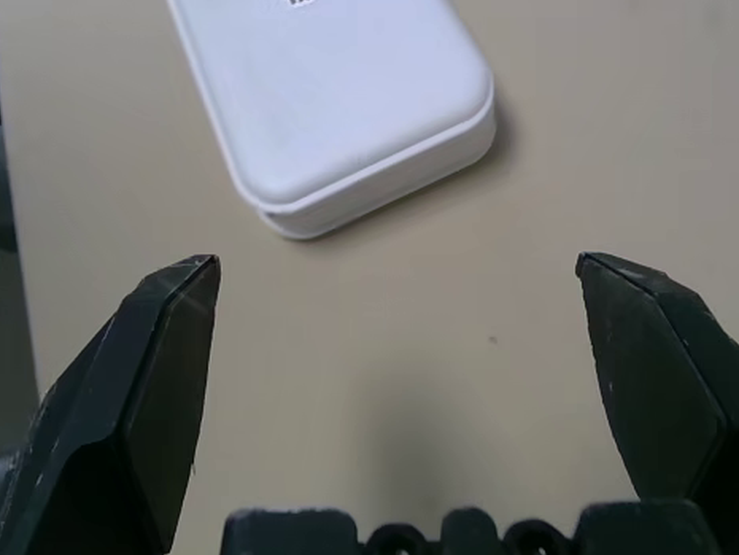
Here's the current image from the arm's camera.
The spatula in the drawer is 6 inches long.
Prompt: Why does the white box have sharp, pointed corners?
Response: The white box's corners are actually rounded.

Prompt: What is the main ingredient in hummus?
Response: Chickpeas

Prompt: Please tell me whether pixel [291, 81] or pixel [113, 100] is farther from the camera.
Response: That's pixel [113, 100].

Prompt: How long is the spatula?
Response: 6 inches

Prompt: Which has the lower depth value, pixel [172, 412] or the spot at [331, 51]?
Response: Should be pixel [172, 412].

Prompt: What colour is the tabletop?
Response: Beige

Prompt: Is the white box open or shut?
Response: Shut

